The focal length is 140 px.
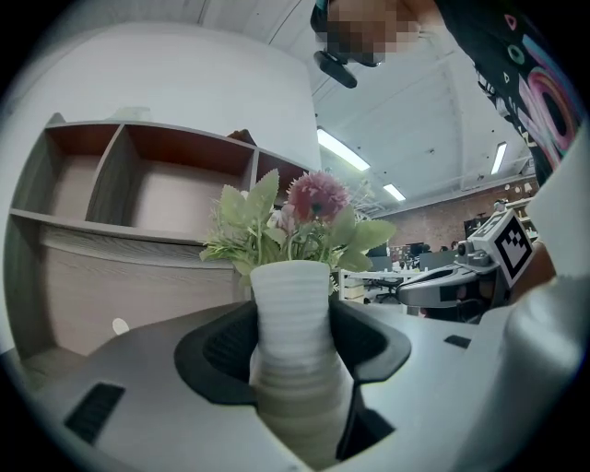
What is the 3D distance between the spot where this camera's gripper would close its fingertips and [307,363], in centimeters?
5.0

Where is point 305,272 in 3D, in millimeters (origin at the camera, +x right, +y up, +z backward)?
(5, -21, -78)

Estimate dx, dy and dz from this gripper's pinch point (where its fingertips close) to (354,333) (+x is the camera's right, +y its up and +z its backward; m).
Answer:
(0.022, 0.002, 0.049)

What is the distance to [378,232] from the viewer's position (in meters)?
0.094

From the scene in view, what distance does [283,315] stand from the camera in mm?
72

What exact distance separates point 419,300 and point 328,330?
145mm

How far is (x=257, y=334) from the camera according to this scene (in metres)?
0.081

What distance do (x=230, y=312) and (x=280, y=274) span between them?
0.118 ft

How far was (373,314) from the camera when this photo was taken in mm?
64

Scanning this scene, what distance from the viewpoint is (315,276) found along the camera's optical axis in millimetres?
80

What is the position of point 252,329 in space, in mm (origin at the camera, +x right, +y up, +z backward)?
(-28, -59, -75)

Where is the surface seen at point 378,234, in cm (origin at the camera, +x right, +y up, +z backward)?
(6.1, 0.0, -9.4)

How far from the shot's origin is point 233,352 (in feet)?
0.191

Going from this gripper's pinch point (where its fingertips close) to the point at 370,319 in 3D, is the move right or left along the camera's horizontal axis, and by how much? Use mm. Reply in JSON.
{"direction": "right", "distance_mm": 29}

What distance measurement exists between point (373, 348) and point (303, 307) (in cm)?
4.1

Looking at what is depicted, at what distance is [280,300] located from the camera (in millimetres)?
73

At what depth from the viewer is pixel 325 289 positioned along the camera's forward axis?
0.273 ft

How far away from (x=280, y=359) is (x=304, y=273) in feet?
0.184

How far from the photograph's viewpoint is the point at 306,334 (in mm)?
70

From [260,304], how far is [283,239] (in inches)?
1.79
